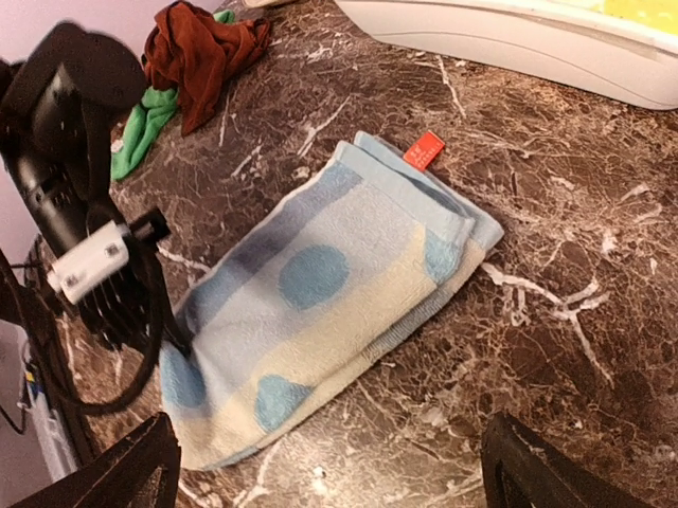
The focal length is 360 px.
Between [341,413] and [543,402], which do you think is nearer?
[543,402]

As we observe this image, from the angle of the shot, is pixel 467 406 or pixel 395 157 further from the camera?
pixel 395 157

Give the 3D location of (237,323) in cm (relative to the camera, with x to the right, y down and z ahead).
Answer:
(-6.1, 4.6, 23.4)

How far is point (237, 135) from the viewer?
346 millimetres

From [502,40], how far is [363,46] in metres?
0.160

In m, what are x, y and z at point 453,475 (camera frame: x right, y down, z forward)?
(0.065, 0.114, 0.157)

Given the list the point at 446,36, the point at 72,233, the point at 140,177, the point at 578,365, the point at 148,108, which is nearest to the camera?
the point at 578,365

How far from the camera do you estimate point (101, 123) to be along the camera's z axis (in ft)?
0.491

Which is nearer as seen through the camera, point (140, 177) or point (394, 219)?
point (394, 219)

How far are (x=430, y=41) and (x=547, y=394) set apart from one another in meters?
0.259

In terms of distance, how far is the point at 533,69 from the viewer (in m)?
0.206

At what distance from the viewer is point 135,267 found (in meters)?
0.148

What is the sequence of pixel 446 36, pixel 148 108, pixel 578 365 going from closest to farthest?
1. pixel 578 365
2. pixel 446 36
3. pixel 148 108

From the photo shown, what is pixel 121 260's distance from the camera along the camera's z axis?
0.146 m

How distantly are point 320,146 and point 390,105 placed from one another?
0.217 ft

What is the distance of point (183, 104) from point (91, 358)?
0.321 metres

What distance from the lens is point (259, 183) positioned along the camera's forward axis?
30.2 centimetres

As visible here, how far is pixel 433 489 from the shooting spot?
0.517ft

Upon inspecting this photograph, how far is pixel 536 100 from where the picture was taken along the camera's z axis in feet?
0.702

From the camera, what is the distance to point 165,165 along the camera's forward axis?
393 millimetres

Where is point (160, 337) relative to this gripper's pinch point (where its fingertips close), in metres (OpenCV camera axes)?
(-0.072, -0.017, 0.046)

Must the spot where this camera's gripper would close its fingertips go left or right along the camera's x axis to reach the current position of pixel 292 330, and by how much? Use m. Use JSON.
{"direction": "left", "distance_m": 0.022}

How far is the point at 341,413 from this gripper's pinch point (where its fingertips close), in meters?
0.111

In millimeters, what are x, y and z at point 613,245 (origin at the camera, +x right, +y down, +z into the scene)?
(160, -6, 161)

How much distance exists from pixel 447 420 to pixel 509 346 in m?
0.051

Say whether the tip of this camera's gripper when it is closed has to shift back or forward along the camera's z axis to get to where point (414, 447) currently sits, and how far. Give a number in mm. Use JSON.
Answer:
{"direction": "forward", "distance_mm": 78}

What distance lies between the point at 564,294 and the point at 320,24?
0.383 meters
